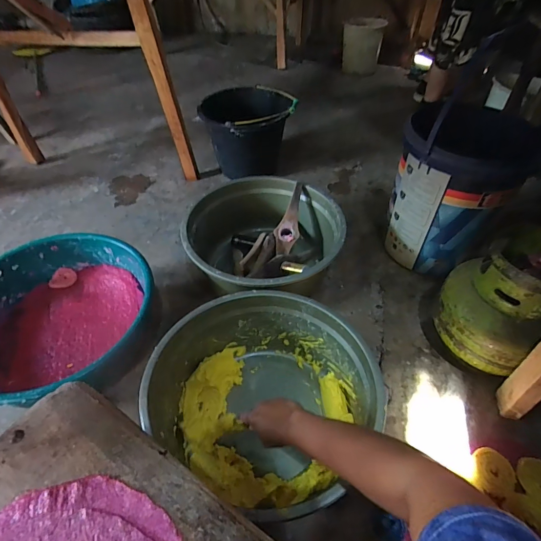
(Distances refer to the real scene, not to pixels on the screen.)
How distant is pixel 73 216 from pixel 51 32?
548 mm

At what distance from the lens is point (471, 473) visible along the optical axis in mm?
678

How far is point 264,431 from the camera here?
22.96 inches

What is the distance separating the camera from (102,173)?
55.62 inches

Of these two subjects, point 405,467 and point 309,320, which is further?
point 309,320

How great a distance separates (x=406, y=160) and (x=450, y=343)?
0.44m

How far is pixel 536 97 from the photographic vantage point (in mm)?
1092

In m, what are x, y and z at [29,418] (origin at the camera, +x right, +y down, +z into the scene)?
(-0.297, 0.182, 0.452)

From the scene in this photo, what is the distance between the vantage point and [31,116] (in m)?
1.83

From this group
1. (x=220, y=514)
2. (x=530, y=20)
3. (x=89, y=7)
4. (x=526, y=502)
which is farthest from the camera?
(x=89, y=7)

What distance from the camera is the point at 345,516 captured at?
0.62 metres

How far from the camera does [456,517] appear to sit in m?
0.30

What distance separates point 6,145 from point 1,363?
4.092ft

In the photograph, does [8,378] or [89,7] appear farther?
[89,7]

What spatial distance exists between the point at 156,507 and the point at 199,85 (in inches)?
85.17

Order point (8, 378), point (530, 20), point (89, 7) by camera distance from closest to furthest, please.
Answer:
point (8, 378)
point (530, 20)
point (89, 7)

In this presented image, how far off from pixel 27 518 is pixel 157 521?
0.14 meters

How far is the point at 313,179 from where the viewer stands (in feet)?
4.34

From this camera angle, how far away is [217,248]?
1048 millimetres

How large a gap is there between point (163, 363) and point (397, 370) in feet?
1.68

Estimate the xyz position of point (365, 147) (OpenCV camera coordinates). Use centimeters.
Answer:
(37.4, -48.4, 143.9)

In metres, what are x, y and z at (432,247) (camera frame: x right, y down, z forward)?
(0.417, -0.058, 0.944)
